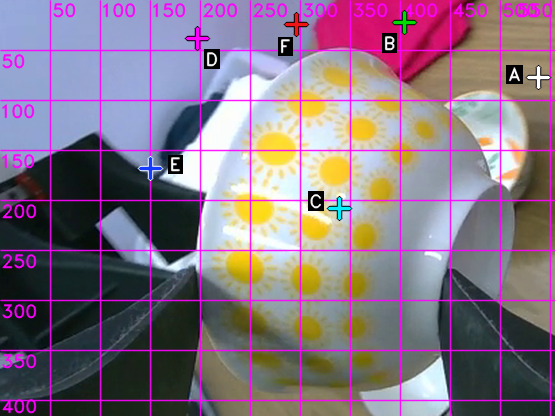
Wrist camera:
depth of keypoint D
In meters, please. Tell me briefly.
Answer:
About 0.798 m from the camera.
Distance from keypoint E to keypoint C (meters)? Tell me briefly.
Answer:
The distance is about 0.725 m.
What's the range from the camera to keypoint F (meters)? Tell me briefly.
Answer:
Close to 0.852 m.
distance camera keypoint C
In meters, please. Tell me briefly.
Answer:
Its depth is about 0.132 m.
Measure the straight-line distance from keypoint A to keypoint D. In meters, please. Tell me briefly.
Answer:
roughly 0.514 m
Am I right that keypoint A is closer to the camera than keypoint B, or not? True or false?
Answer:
true
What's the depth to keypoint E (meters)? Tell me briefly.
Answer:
0.825 m from the camera.
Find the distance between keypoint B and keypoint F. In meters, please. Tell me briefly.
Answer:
approx 0.294 m
